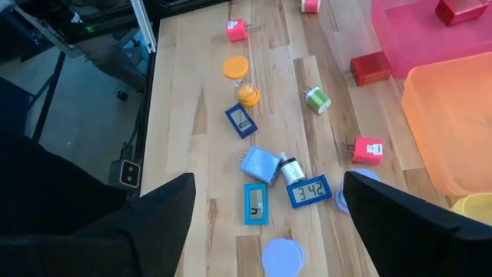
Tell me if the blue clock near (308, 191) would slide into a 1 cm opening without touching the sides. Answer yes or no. No.
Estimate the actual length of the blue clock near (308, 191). 6.2 cm.
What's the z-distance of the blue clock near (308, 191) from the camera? 38.2 cm.
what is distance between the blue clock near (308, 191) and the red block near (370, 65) 24.1 cm.
